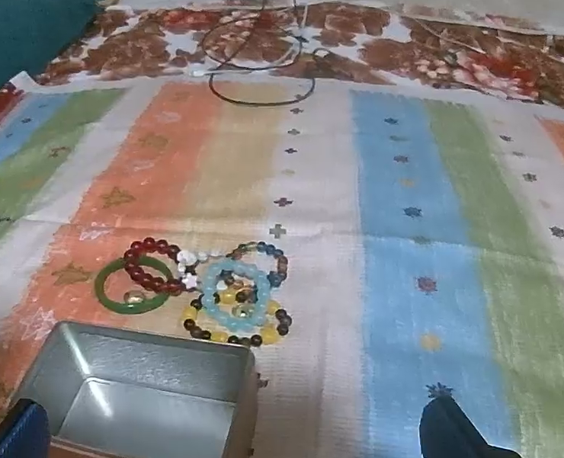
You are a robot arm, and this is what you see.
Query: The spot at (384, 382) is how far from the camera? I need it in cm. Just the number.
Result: 32.9
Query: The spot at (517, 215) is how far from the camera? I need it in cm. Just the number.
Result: 50.5
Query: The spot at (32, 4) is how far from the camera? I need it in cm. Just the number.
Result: 89.1
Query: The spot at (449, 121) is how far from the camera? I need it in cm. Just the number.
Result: 69.2
